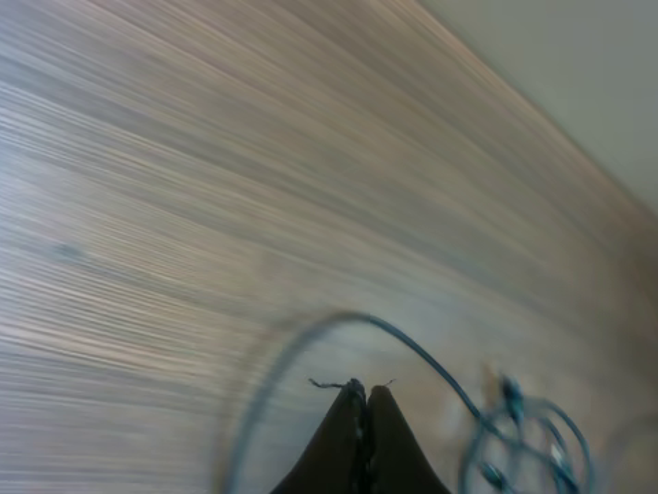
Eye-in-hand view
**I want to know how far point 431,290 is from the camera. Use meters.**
Approx. 0.405 meters.

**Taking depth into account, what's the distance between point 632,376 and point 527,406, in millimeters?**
Approx. 246 millimeters.

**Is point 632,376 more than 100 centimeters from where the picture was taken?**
Nope.

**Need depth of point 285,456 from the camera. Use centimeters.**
Approx. 32.6 centimeters.

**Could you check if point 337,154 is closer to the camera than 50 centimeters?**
Yep.

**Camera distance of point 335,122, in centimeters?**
Approx. 36.4 centimeters.

